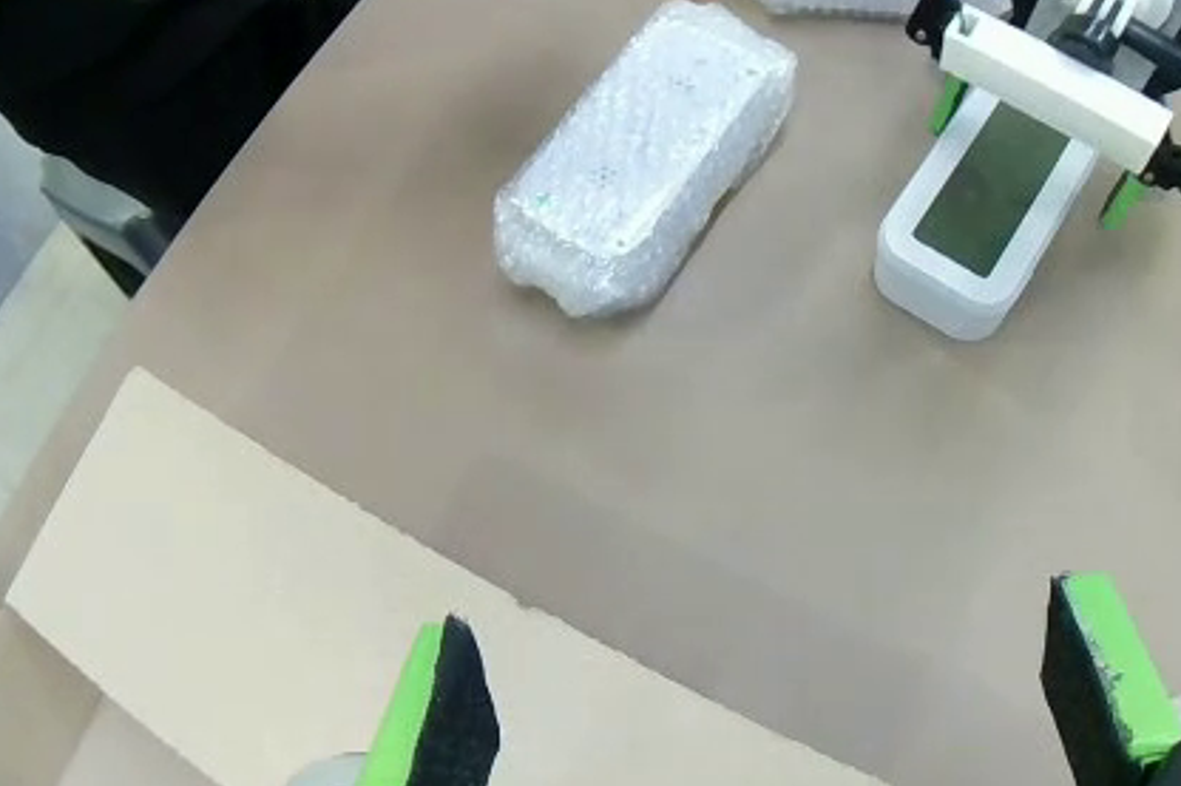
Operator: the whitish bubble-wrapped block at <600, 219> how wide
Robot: I'd say 85 mm.
